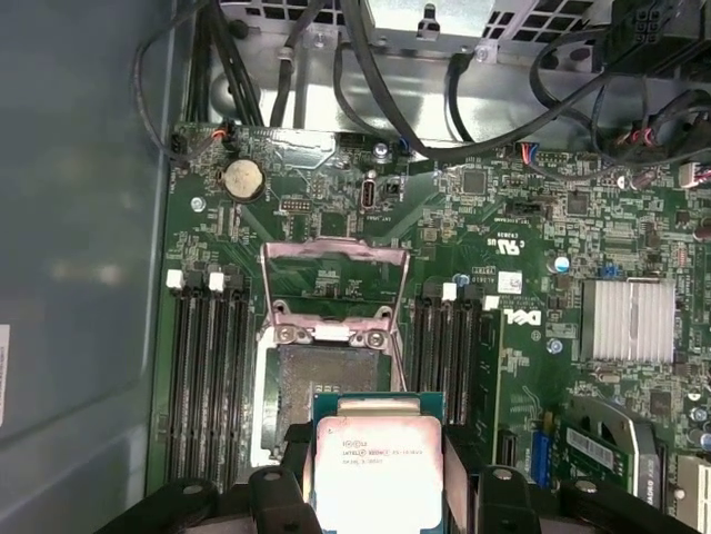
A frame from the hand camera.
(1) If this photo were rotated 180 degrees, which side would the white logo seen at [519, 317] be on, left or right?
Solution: left
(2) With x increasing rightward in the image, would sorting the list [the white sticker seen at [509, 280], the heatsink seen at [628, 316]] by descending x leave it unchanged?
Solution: no
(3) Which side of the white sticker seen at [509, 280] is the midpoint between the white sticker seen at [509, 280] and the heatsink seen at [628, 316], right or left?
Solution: right
